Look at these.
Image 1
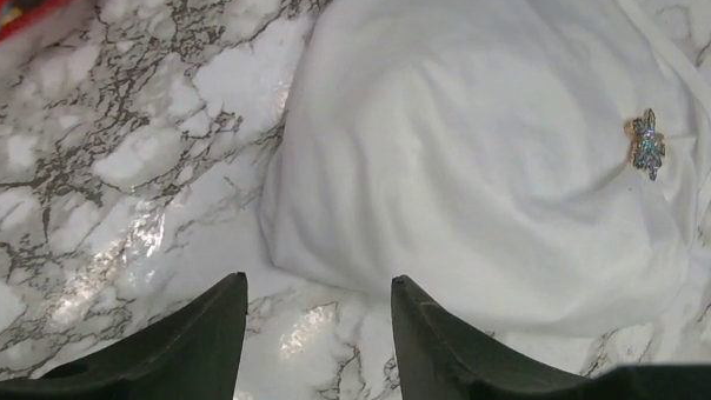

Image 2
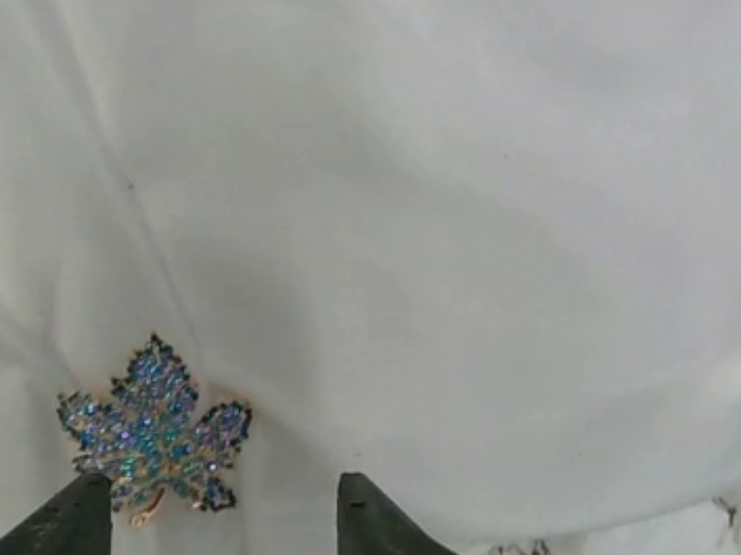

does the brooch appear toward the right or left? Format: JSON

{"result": "left"}

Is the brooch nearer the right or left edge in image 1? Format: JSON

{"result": "right"}

